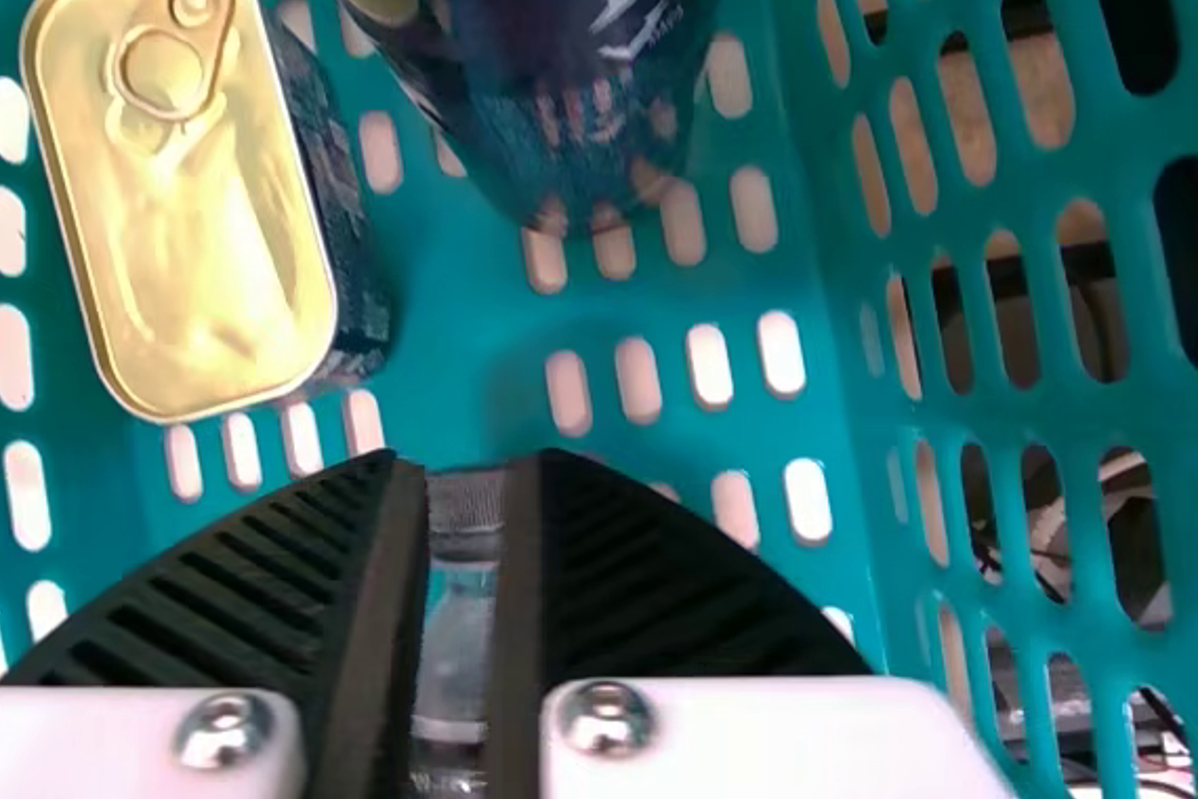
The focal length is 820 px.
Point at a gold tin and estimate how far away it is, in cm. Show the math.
Pixel: (173, 160)
Endpoints: (58, 208), (296, 147)
Apparent size = √((296 - 58)² + (208 - 147)²) = 246 px
Physical size ≈ 5.4 cm
Depth = focal length · physical size / apparent size = 820 · 5.4 / 246 = 18.0 cm
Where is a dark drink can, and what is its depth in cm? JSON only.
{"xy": [547, 32], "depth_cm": 9.2}
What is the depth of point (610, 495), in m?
0.110
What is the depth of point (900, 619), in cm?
19.2
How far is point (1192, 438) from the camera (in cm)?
9.8
